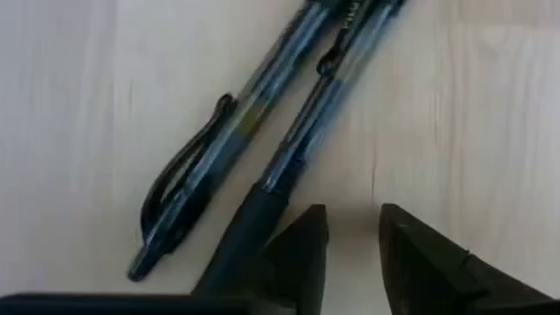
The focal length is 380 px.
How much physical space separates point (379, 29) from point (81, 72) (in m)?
0.08

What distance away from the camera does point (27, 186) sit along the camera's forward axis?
10.1 cm

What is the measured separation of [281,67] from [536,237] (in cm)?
8.6

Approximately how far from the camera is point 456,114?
10.0 cm

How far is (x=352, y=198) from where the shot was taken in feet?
0.33

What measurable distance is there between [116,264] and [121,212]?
13 millimetres

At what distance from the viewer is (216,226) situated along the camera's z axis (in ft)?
0.33

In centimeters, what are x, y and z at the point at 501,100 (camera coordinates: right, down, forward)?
(6.2, -1.6, 10.0)

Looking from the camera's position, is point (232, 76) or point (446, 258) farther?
point (232, 76)

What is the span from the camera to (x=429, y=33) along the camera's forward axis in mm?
100

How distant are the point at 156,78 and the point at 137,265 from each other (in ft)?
0.16

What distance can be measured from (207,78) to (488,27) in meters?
0.08

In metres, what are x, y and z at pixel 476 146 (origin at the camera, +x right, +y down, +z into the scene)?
(0.055, -0.003, 0.100)

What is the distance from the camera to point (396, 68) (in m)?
0.10

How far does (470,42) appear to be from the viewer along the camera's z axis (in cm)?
10.0

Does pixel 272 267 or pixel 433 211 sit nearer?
pixel 272 267

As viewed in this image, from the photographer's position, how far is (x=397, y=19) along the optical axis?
10.0 centimetres

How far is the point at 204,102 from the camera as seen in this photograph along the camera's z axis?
0.10 metres

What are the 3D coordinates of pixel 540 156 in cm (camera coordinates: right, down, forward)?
(7.5, 0.0, 10.0)

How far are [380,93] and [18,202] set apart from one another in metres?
0.10
